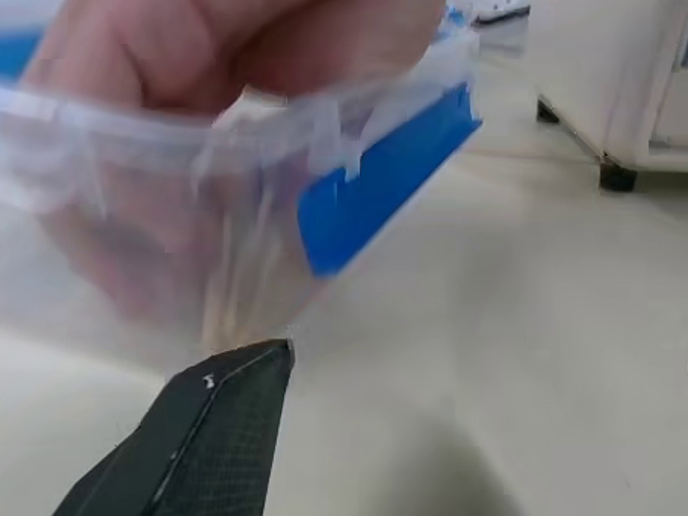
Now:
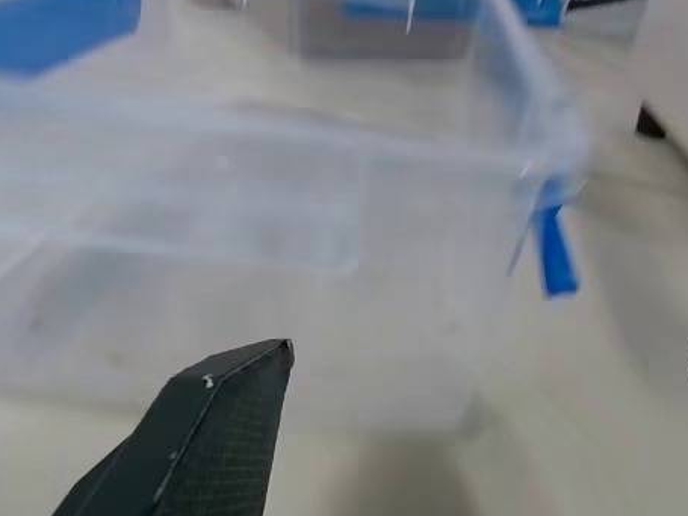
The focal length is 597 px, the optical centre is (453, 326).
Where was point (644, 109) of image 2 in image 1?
[541, 101]
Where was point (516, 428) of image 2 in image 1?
[449, 313]
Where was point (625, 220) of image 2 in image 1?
[526, 182]
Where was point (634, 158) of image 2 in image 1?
[535, 139]
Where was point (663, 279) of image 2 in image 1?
[556, 218]
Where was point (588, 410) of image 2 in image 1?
[501, 299]
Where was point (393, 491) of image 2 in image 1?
[366, 353]
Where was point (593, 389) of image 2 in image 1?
[503, 287]
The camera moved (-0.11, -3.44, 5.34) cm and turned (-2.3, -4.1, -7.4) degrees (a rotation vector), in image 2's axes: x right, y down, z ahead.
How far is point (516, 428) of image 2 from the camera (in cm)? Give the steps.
In image 1: (449, 313)
Lens distortion: small
With the camera's turn undone = (449, 313) rotated by (2.3, 4.1, 7.4) degrees = (495, 291)
Parallax in y = 291 - 428 = -137 px
Pixels from centre = 291 - 326 = -35 px
Depth = (focal length · move down - pixels from centre · move ahead) / parallax = (597 · (-3.44) - (-35) · 5.34) / (-137) = (-2053.68 - (-186.9)) / (-137) = -1866.78 / (-137) = 13.6 cm
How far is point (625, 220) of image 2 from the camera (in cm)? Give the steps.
In image 1: (526, 182)
Lens distortion: small
With the camera's turn undone = (526, 182) rotated by (2.3, 4.1, 7.4) degrees = (591, 168)
Parallax in y = 168 - 220 = -52 px
Pixels from centre = 168 - 326 = -158 px
Depth = (focal length · move down - pixels from centre · move ahead) / parallax = (597 · (-3.44) - (-158) · 5.34) / (-52) = (-2053.68 - (-843.72)) / (-52) = -1209.96 / (-52) = 23.3 cm
